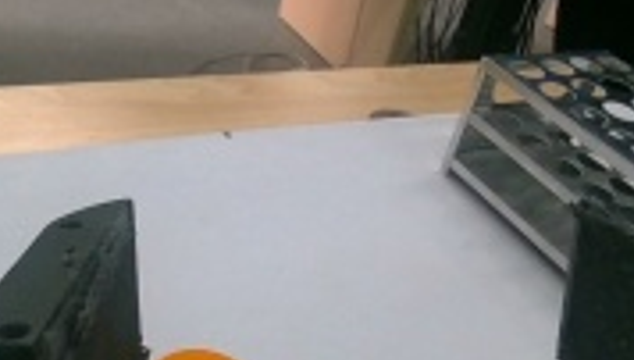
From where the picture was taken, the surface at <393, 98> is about 0.57 metres away.
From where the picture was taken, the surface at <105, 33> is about 2.07 metres away.
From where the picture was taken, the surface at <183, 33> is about 2.19 metres away.
